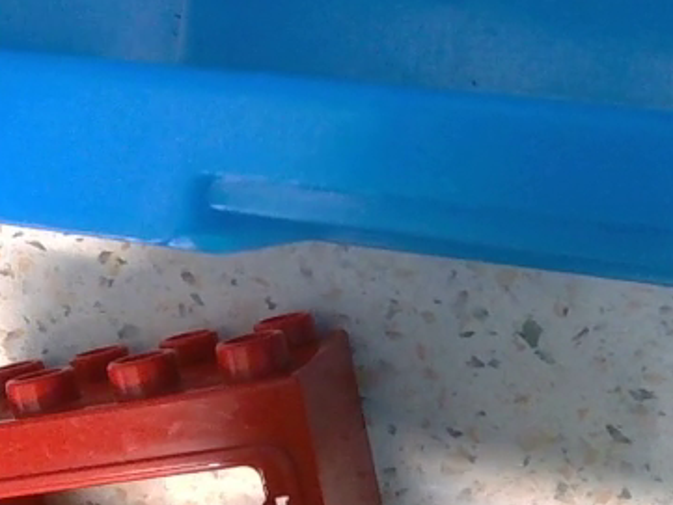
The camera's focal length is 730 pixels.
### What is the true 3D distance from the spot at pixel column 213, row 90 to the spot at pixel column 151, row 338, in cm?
roughly 7.2 cm

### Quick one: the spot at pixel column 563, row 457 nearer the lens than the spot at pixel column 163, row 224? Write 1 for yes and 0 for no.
0

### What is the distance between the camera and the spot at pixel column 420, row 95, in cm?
roughly 6.0 cm

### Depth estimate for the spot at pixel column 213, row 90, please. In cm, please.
roughly 6.2 cm

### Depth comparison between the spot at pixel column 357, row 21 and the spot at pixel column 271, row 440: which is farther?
the spot at pixel column 357, row 21

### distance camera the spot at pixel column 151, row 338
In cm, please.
roughly 12.5 cm

